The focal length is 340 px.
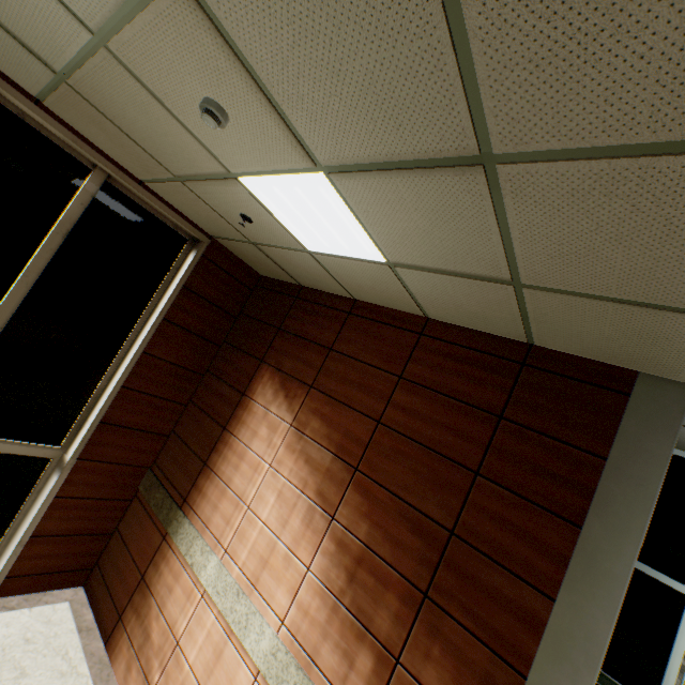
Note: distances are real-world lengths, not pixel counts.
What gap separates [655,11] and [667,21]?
0.04 meters

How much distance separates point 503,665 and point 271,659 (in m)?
1.96

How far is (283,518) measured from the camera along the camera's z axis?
3543 millimetres

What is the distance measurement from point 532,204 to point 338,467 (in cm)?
282

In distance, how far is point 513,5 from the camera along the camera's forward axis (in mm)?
938

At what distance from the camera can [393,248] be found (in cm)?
254

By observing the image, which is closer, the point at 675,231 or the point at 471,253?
the point at 675,231

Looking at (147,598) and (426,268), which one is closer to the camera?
(426,268)

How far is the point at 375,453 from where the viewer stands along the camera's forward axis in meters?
3.31

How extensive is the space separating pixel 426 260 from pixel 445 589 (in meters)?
2.47

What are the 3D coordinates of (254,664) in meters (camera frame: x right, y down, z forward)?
(-0.80, 2.92, 3.11)

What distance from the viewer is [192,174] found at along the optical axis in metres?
3.06

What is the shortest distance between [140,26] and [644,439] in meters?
3.81

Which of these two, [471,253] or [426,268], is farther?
[426,268]

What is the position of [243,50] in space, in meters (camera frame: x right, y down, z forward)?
(-0.44, -1.29, 1.52)

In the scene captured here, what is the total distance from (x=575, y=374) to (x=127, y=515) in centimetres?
575

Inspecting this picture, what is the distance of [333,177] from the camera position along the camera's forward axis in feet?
6.79

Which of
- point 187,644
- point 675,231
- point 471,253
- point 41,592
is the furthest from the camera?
point 41,592

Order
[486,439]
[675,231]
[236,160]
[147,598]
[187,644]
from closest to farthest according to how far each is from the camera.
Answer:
[675,231]
[236,160]
[486,439]
[187,644]
[147,598]

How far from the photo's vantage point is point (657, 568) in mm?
3410

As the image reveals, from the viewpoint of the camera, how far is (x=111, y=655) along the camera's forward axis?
3.99 m

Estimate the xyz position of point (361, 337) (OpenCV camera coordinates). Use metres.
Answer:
(0.22, -0.06, 3.95)

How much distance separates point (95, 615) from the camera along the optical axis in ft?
14.4
